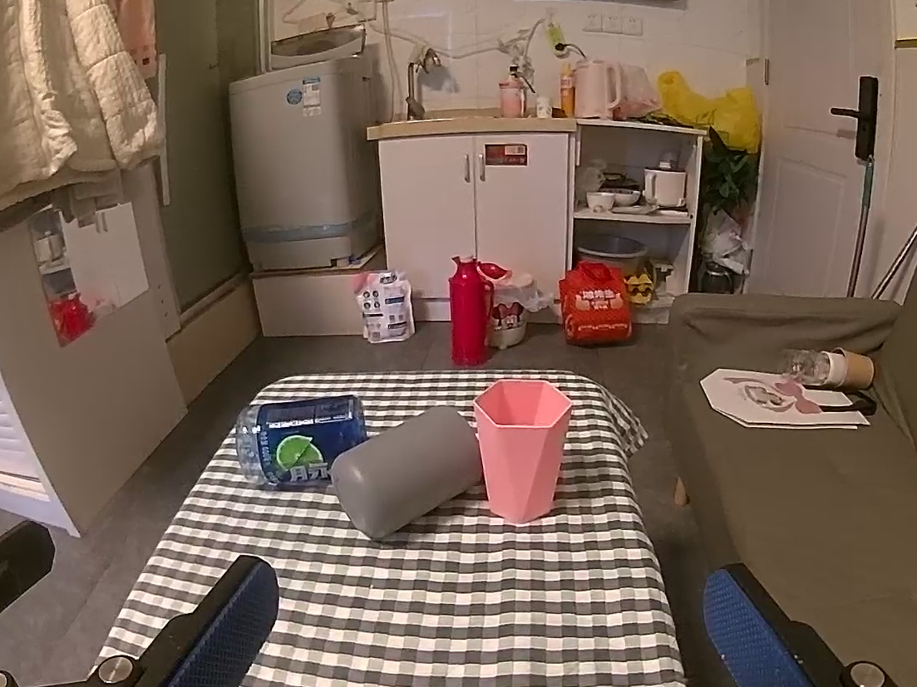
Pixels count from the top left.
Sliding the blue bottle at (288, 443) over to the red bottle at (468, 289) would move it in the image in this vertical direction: up.
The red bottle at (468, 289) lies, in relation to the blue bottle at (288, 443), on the right side of it in the image.
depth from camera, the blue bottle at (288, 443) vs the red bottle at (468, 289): closer
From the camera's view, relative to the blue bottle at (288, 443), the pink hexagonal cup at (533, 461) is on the right.
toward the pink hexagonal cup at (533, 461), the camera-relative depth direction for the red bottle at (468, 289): closer
